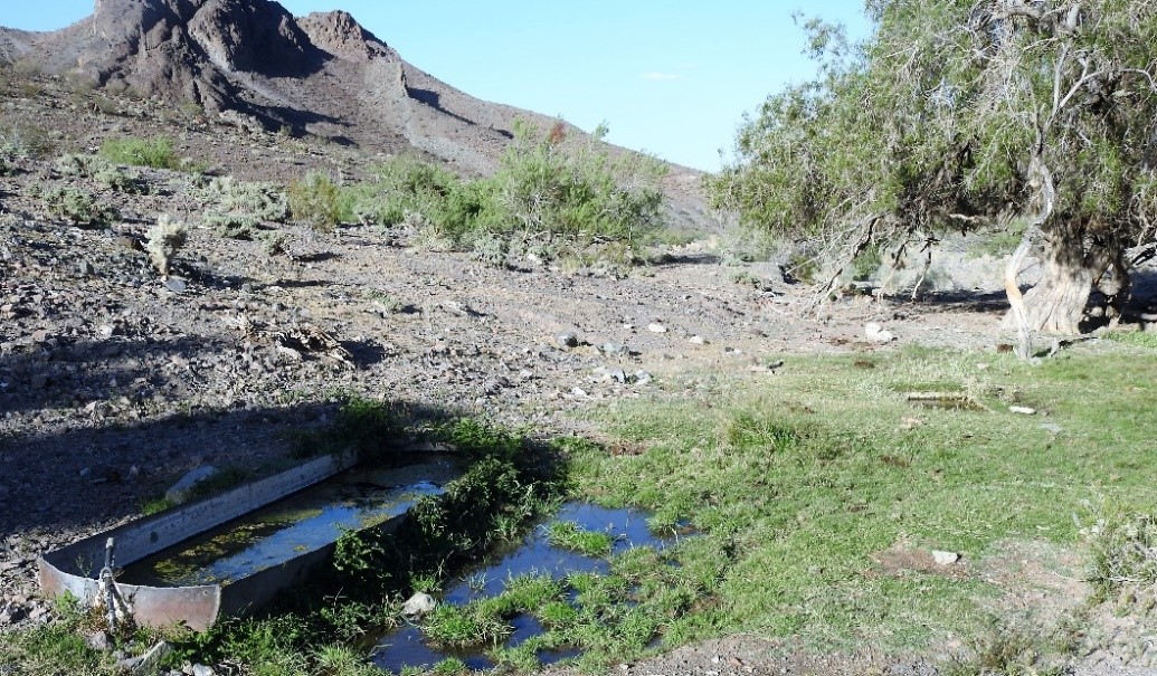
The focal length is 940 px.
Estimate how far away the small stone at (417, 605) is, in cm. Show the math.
Endpoints: (403, 614), (434, 597)
Actual size ≈ 22.1 cm
Apparent size = √((434 − 403)² + (614 − 597)²) = 35 px
Distance from the camera = focal length × actual size / apparent size = 940 × 22.1 / 35 = 593.5 cm
